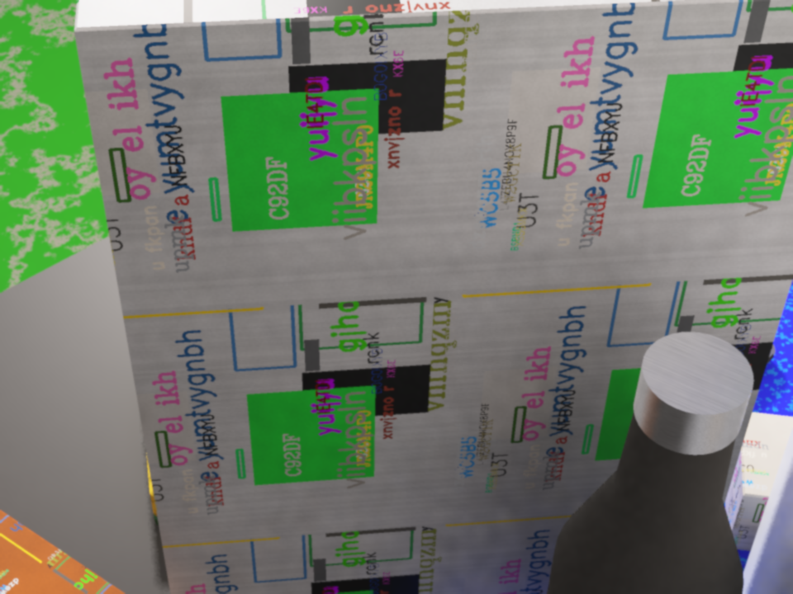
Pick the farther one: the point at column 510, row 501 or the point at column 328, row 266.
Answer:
The point at column 510, row 501 lies farther out.
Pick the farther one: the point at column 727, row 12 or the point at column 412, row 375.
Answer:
The point at column 412, row 375 lies farther out.
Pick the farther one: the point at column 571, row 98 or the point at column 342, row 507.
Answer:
The point at column 342, row 507 lies farther out.
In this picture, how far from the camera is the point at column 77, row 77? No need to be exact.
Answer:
It's roughly 211 centimetres from the lens.
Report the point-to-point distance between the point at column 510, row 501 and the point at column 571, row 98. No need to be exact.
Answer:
Somewhere around 19 centimetres.
